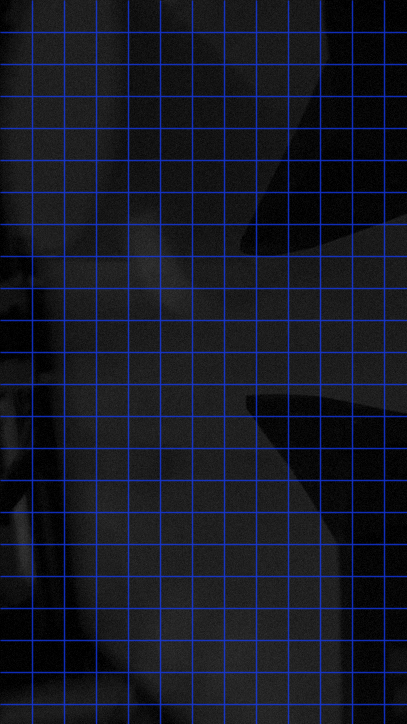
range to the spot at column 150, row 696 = 33 cm.
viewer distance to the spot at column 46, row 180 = 15 cm.
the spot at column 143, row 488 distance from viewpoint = 31 cm.
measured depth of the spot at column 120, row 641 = 36 cm.
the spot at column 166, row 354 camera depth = 27 cm.
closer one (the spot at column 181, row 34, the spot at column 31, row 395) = The spot at column 181, row 34.
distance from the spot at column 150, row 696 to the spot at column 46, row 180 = 42 cm.
